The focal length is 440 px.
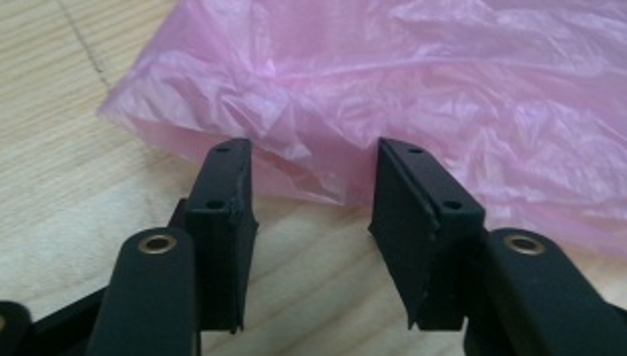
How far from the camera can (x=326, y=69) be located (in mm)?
124

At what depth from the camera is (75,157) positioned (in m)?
0.115

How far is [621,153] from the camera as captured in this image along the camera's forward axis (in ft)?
0.389

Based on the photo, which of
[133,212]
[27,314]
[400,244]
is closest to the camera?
[27,314]

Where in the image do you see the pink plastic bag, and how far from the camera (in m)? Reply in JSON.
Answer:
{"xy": [457, 59], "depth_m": 0.130}

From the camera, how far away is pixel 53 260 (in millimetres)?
103

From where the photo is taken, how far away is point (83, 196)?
110mm

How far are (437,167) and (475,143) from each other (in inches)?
1.25

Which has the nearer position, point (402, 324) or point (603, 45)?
point (402, 324)

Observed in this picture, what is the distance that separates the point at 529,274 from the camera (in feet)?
0.222

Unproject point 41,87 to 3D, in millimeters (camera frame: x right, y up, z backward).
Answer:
(-81, 27, -123)

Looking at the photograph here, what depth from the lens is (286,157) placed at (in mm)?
106

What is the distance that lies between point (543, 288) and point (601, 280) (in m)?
0.055

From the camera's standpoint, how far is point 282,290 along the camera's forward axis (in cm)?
10.7

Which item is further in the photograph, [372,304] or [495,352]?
[372,304]

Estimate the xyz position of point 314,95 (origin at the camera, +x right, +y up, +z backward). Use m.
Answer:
(0.000, 0.022, -0.116)

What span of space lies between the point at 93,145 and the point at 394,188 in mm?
83

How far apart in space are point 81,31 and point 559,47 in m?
0.151
